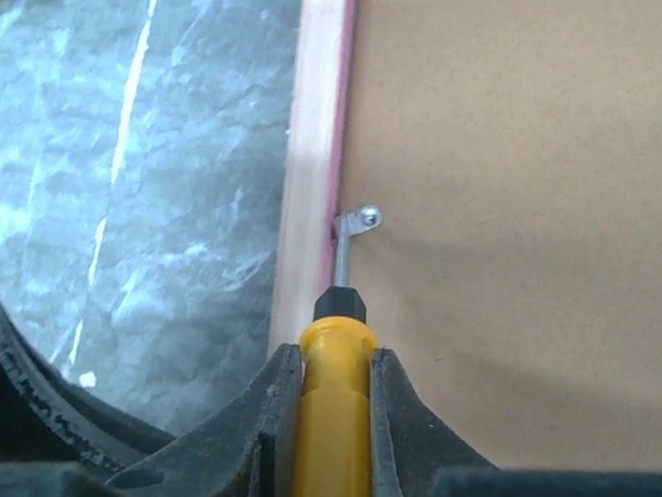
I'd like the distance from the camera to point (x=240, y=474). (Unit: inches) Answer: 2.9
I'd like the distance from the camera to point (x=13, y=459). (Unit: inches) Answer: 5.1
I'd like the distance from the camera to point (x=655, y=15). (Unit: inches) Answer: 7.6
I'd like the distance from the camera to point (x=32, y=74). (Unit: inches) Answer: 10.5
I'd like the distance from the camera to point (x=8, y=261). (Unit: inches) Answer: 10.3
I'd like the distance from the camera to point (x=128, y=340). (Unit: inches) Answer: 9.5
